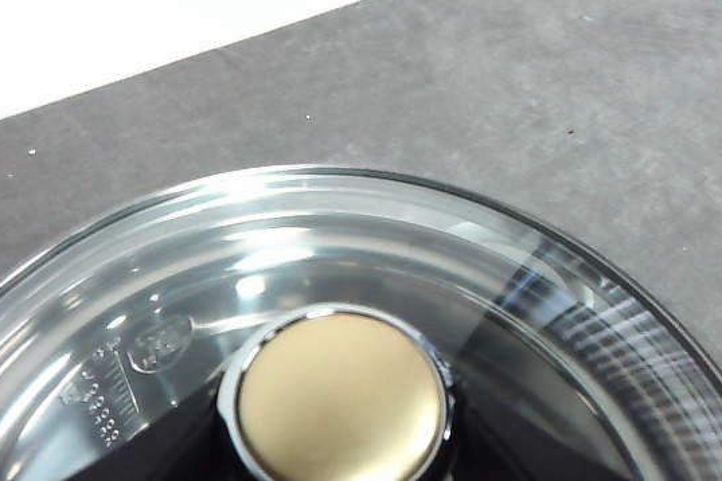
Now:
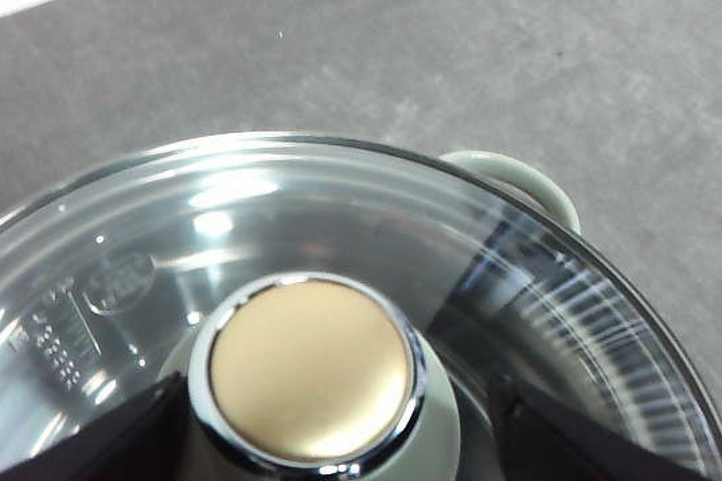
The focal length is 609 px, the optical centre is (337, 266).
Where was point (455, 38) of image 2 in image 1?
[471, 118]
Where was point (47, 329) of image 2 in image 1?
[94, 386]
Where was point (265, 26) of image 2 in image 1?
[293, 109]
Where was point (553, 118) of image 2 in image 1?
[567, 191]
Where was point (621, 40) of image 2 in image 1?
[631, 119]
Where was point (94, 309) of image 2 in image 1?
[136, 368]
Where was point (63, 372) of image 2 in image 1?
[104, 429]
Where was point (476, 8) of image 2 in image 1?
[490, 91]
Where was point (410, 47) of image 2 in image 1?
[429, 127]
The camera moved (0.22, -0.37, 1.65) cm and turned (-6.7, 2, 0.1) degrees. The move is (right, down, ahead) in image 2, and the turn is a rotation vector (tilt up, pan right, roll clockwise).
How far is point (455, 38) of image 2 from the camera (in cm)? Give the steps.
Same point in image 1: (471, 118)
Lens distortion: small
With the camera's turn undone = (471, 118) rotated by (6.7, -2, -0.1) degrees = (453, 41)
Disparity in y = 41 − 38 = 3 px, too small to triangulate
Estimated depth ≈ 50.3 cm
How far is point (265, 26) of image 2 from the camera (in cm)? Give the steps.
Same point in image 1: (293, 109)
Lens distortion: small
With the camera's turn undone = (293, 109) rotated by (6.7, -2, -0.1) degrees = (269, 30)
Disparity in x = 269 − 265 = 4 px, too small to triangulate
Estimated depth ≈ 49.4 cm
